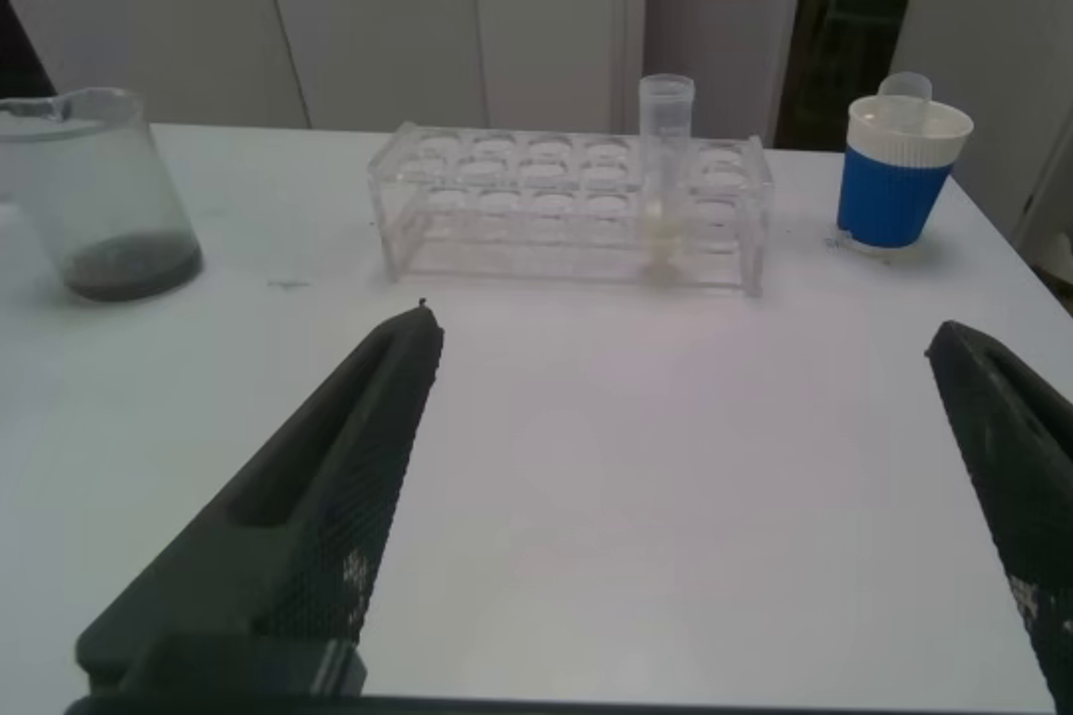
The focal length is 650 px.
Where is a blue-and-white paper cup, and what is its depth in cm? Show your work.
Pixel: (903, 151)
Endpoints: (896, 248), (913, 98)
Span in pixels = √((913 - 896)² + (248 - 98)²) = 151 px
Real span ≈ 9.8 cm
Depth = focal length × real span / span in pixels = 650 × 9.8 / 151 = 42.2 cm
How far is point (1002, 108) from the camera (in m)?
1.45
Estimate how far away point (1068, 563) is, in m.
0.08
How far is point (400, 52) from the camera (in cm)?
130.0
